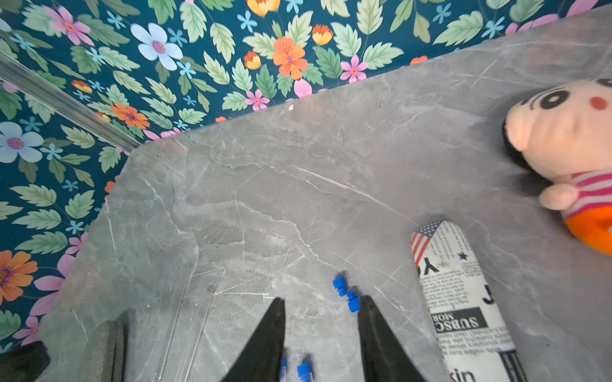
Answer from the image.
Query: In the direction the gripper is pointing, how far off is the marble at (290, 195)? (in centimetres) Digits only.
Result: 27.0
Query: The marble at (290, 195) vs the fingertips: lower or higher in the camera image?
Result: higher
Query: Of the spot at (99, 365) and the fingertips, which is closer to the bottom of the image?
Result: the spot at (99, 365)
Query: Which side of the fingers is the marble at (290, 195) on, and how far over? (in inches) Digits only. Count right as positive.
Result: -1.8
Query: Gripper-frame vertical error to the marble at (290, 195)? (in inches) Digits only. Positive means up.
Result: -3.8
